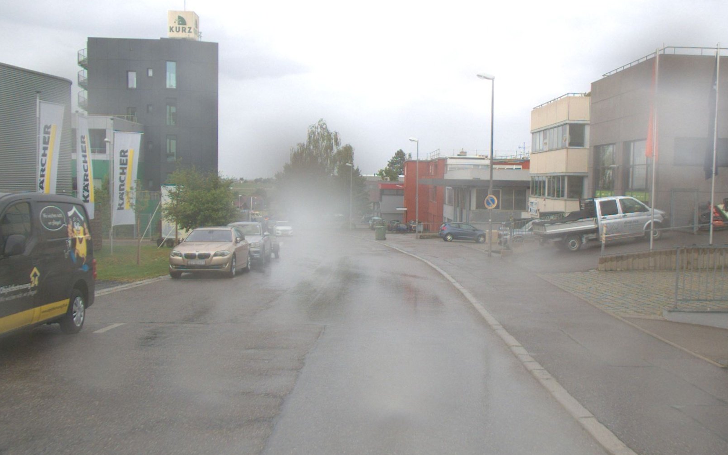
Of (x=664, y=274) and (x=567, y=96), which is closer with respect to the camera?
(x=664, y=274)

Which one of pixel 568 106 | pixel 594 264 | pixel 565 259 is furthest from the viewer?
pixel 568 106

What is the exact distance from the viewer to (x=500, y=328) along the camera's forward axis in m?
11.0

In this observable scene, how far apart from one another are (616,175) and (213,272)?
2480 cm

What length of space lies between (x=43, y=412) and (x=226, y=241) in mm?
15788

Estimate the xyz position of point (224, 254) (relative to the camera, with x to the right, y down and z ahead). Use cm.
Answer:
(-407, 75, 2154)

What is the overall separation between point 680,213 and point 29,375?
3108 cm

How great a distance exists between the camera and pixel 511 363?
8.43m

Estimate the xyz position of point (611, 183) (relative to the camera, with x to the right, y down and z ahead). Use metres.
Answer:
(13.44, -2.26, 39.07)

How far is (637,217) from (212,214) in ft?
66.1

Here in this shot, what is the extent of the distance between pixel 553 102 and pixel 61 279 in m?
46.0

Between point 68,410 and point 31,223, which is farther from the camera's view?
point 31,223

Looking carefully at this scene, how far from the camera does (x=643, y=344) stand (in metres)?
9.16

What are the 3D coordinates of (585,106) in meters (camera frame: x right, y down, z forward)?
(14.64, -7.62, 47.44)

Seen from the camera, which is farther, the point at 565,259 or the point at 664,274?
the point at 565,259

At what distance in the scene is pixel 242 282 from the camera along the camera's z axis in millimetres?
19454

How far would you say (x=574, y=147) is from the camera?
4758 cm

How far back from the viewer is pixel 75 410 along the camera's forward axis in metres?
6.03

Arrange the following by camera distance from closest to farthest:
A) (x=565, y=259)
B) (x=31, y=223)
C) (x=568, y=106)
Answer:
(x=31, y=223) < (x=565, y=259) < (x=568, y=106)

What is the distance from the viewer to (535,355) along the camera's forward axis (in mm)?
8713

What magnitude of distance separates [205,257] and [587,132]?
33.4 m

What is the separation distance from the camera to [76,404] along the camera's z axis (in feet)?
20.3

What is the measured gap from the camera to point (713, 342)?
30.8 feet
